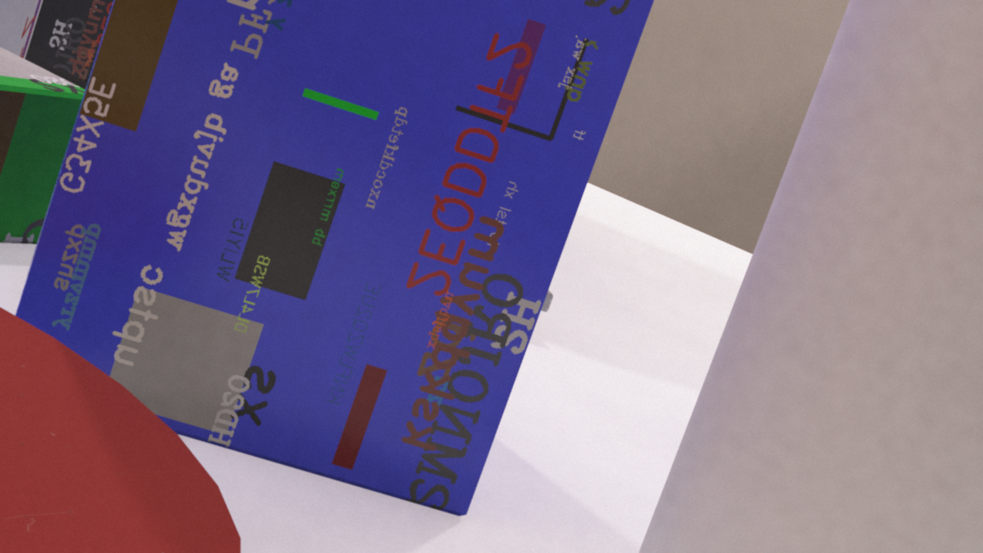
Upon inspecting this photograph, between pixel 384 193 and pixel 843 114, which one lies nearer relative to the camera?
pixel 843 114

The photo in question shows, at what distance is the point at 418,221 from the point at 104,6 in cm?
26.7

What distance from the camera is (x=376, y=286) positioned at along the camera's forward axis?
12.92 inches

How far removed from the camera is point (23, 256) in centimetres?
39.6

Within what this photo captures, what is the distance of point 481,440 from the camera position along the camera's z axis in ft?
1.103

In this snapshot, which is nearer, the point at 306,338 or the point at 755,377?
the point at 755,377

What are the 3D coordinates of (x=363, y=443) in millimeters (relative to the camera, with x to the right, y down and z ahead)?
(-19, 25, 334)

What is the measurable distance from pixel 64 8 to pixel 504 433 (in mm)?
228

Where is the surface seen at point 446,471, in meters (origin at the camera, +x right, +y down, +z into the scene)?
(-0.007, 0.029, 0.337)

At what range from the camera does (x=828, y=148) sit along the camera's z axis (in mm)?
276

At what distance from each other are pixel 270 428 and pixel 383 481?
0.019 meters

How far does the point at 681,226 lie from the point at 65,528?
451mm

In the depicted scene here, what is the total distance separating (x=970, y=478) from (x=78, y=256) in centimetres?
13.3

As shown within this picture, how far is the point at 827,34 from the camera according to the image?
129.49 inches

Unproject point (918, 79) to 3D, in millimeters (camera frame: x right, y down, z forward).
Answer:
(50, -23, 263)

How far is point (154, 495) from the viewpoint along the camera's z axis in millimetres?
261

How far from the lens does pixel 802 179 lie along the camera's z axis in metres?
0.281

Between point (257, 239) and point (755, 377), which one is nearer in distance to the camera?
point (755, 377)

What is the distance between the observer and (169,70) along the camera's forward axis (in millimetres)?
317

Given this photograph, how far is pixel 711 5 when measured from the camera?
3.366 m

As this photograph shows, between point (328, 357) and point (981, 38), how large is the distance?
0.377ft
